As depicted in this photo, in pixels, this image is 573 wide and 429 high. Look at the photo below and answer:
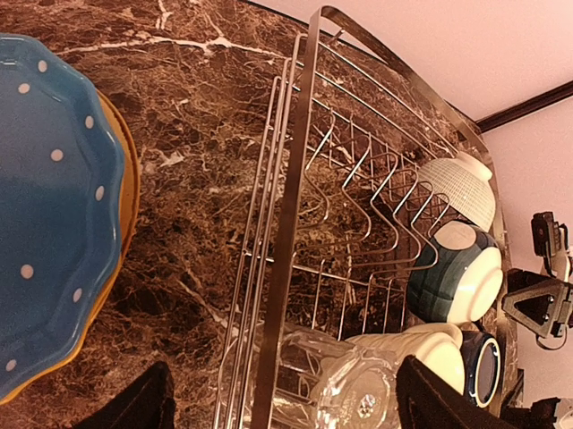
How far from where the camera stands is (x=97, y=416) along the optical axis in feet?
0.182

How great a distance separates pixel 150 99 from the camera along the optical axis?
22.6cm

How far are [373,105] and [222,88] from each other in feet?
0.761

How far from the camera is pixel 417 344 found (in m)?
0.176

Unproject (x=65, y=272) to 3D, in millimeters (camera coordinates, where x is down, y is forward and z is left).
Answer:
(28, 125, 105)

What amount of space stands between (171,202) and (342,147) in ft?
0.670

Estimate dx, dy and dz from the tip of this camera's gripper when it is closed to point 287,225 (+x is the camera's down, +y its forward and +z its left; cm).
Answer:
(-5.0, 4.4, -0.1)

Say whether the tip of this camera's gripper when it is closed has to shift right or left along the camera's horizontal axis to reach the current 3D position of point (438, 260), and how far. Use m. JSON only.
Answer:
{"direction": "right", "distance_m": 0.138}

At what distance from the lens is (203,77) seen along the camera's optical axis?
0.259m

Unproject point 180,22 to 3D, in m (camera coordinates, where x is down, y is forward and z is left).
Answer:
(-0.195, 0.258, 0.100)

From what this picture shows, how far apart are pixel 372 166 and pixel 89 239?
315 mm

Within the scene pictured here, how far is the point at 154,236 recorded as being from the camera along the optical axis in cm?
20.7

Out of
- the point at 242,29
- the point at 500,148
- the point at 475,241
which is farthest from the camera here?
the point at 500,148

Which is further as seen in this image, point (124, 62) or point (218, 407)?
point (124, 62)

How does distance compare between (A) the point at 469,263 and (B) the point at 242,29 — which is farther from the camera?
(B) the point at 242,29

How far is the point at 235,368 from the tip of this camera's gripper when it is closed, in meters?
0.135

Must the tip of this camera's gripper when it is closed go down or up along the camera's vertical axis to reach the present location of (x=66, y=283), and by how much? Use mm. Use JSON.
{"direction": "up", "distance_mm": 20}

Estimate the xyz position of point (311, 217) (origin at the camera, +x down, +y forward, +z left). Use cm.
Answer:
(0.2, 28.8, -3.0)

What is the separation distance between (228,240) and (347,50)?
34.4cm

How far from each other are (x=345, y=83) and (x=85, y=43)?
0.310 meters

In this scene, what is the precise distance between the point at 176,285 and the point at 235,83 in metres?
0.193

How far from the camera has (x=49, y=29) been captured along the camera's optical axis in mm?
182

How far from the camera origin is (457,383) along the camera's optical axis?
7.31 inches

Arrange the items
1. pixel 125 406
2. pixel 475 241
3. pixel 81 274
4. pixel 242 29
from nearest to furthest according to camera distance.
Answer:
pixel 125 406 < pixel 81 274 < pixel 475 241 < pixel 242 29

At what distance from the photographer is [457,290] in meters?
0.229

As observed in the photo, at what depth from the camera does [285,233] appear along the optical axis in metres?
0.136
